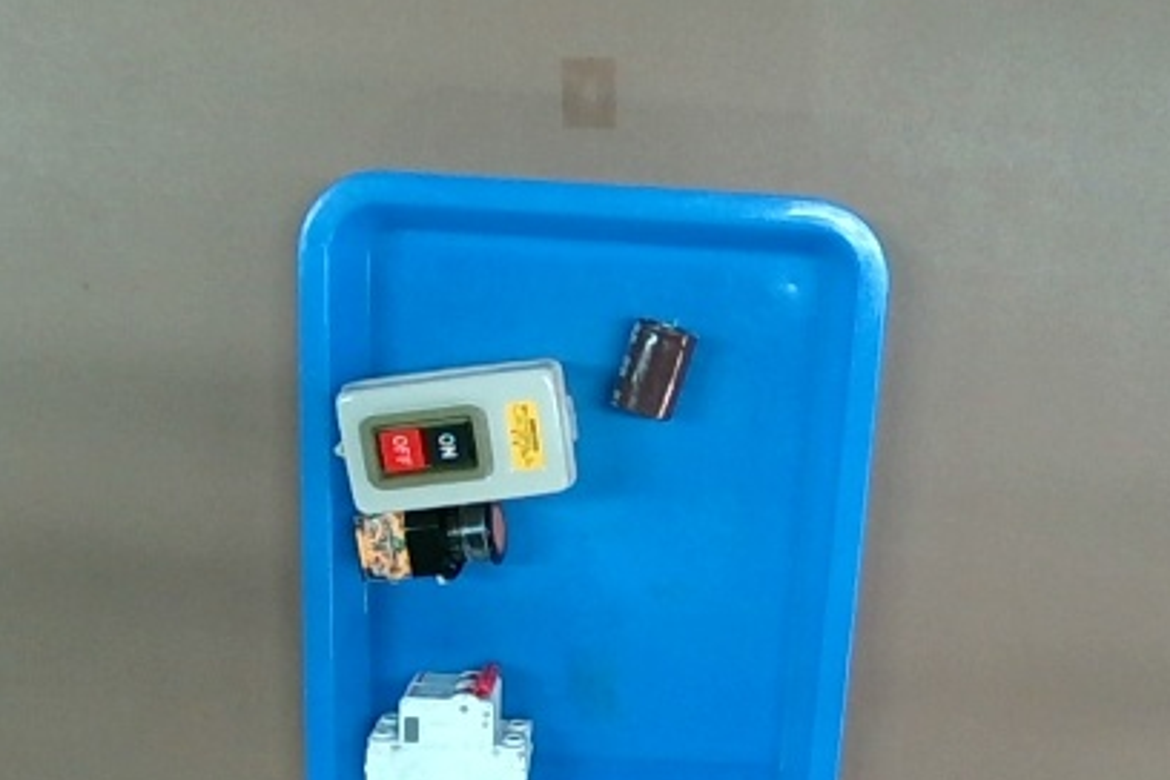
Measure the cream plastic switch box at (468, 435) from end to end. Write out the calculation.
Real size ~ 10.5 cm
Opposite edges: (339, 449), (575, 424)
Size in the image = sqrt((575 - 339)**2 + (449 - 424)**2) = 237 px
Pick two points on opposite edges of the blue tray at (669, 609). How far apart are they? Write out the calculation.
Real size ~ 26.3 cm
Opposite edges: (301, 509), (860, 540)
Size in the image = sqrt((860 - 301)**2 + (540 - 509)**2) = 560 px
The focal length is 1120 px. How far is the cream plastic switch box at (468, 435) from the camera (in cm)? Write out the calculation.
Depth = focal length * real size / size in the image = 1120 * 10.5 / 237 = 49.6 cm
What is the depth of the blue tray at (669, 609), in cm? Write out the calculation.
Depth = focal length * real size / size in the image = 1120 * 26.3 / 560 = 52.6 cm
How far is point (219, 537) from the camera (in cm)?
55.2
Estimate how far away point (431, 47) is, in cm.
49.8
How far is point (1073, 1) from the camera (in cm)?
49.5
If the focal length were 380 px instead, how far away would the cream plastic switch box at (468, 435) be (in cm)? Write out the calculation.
Depth = focal length * real size / size in the image = 380 * 10.5 / 237 = 16.8 cm
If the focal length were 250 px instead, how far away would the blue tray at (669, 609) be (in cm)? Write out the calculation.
Depth = focal length * real size / size in the image = 250 * 26.3 / 560 = 11.7 cm
